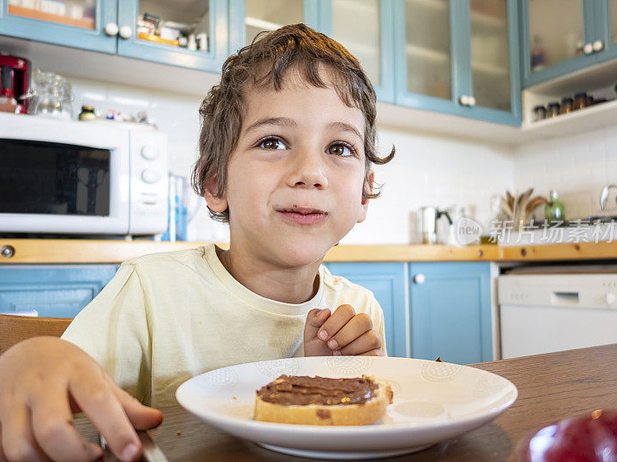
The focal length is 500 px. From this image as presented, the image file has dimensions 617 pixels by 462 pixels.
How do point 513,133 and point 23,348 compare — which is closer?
point 23,348

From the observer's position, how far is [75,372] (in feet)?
1.17

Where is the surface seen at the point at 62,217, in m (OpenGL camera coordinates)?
(-0.81, 0.04, -1.64)

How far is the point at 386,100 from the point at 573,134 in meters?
1.36

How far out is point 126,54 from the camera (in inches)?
74.4

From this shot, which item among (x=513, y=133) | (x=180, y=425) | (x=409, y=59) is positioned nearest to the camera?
(x=180, y=425)

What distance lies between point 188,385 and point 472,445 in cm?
22

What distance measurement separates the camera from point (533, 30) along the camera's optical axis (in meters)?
3.00

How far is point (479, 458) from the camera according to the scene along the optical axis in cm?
30

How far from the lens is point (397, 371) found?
50 centimetres

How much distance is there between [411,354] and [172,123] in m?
1.54

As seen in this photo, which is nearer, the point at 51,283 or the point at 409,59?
the point at 51,283

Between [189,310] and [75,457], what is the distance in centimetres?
48

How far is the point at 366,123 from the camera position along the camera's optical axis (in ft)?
3.18

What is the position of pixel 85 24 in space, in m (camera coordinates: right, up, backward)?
(-0.81, 0.75, -1.83)

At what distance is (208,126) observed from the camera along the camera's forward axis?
103cm

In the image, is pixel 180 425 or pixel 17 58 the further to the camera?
pixel 17 58

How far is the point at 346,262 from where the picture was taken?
2.06 meters

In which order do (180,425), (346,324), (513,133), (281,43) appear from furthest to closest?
(513,133)
(281,43)
(346,324)
(180,425)

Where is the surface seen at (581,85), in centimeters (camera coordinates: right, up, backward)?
(160, 85, -297)

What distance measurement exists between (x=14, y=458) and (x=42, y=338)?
0.10 metres

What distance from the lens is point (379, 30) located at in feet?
8.49

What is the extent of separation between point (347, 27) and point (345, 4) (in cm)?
11
